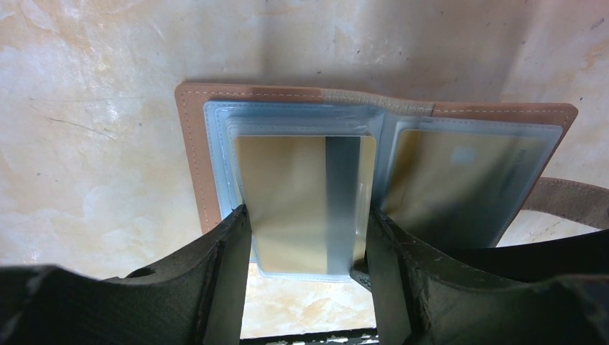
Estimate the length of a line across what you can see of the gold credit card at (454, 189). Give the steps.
Actual size ~ 6.0 cm
Opposite edges: (389, 186), (525, 194)
Size in the image = sqrt((525 - 389)**2 + (194 - 186)**2) = 136 px
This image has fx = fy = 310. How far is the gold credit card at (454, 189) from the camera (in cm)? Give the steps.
Depth = focal length * actual size / size in the image = 310 * 6.0 / 136 = 13.7 cm
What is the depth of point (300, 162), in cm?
12.6
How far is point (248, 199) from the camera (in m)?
0.14
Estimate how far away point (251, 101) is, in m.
0.12
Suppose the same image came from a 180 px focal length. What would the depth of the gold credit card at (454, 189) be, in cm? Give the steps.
Depth = focal length * actual size / size in the image = 180 * 6.0 / 136 = 7.9 cm
